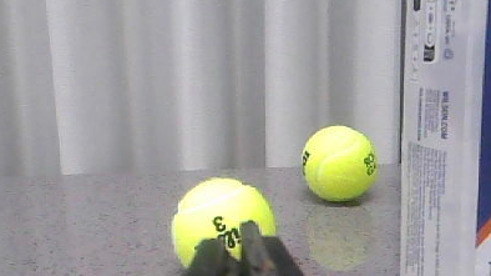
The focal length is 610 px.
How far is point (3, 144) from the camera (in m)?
0.694
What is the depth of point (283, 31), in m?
0.647
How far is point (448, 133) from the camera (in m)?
0.247
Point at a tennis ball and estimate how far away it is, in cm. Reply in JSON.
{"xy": [212, 212], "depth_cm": 38.0}
